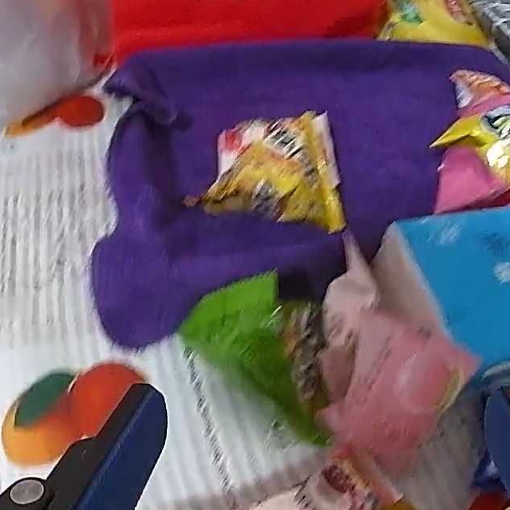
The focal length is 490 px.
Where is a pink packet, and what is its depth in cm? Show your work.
Position in the image: (407, 375)
Edge pixels: (358, 449), (425, 333)
Apparent size = sqrt((425 - 358)^2 + (449 - 333)^2) = 134 px
Physical size ≈ 5.8 cm
Depth = focal length * physical size / apparent size = 490 * 5.8 / 134 = 21.2 cm
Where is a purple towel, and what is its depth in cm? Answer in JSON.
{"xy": [385, 97], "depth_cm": 39.5}
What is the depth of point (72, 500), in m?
0.067
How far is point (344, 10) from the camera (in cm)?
36.7
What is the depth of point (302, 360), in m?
0.220
